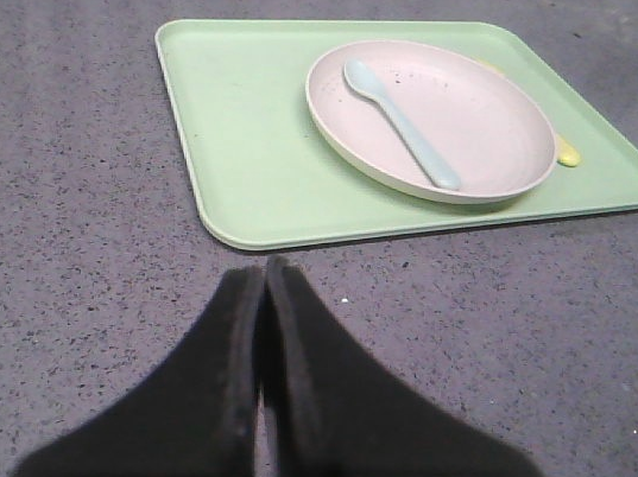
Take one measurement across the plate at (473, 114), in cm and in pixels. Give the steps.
Real size: about 19.5 cm
Edges: (306, 78), (552, 166)
Apparent size = sqrt((552 - 306)^2 + (166 - 78)^2) = 261 px
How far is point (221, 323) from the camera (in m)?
0.094
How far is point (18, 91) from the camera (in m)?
0.443
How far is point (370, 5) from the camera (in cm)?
64.9
